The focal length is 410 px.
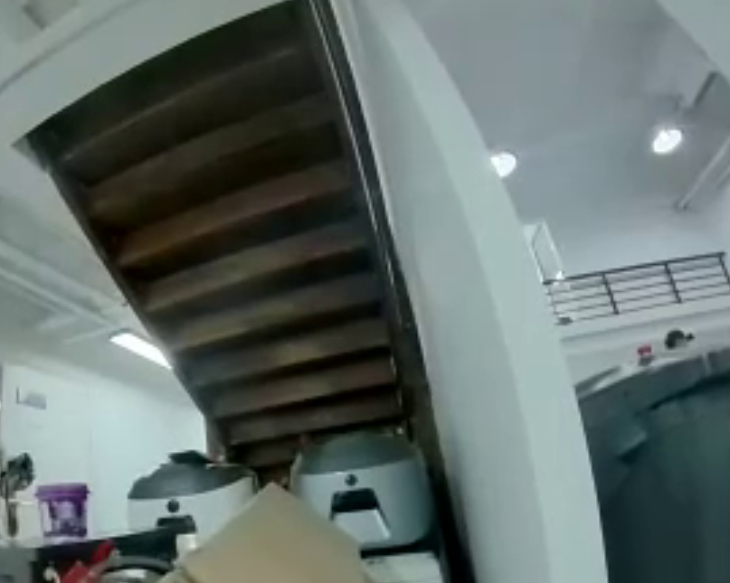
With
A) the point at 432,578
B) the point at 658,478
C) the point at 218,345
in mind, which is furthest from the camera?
the point at 218,345

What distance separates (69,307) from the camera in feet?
7.315

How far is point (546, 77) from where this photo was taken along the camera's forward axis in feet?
15.638

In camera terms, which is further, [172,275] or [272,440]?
[272,440]

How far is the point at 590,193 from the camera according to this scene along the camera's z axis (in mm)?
6604

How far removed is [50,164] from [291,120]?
1.017m

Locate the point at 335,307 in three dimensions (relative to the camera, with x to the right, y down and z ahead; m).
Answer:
(-0.141, 0.075, 1.988)

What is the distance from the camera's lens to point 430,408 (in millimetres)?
2370

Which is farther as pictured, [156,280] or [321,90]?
[156,280]

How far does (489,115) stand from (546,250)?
2.608 metres

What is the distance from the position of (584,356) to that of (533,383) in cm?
599.9

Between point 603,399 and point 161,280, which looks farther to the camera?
point 161,280

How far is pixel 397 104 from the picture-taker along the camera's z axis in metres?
1.225

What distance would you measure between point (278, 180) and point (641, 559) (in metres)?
1.743

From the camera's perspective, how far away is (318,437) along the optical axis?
236.3 cm

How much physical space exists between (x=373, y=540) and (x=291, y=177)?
1463 mm

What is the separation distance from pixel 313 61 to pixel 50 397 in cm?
270.6

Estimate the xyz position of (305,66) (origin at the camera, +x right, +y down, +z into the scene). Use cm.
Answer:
(-19.4, -84.6, 151.0)

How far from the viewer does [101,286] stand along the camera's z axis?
7.586 ft

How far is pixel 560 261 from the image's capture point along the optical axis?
259.80 inches

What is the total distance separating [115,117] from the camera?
146.9 centimetres

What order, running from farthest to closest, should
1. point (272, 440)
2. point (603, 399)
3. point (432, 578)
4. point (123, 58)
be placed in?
point (272, 440) > point (123, 58) > point (432, 578) > point (603, 399)

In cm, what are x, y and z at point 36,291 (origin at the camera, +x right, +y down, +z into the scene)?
(-192.2, -10.8, 200.9)
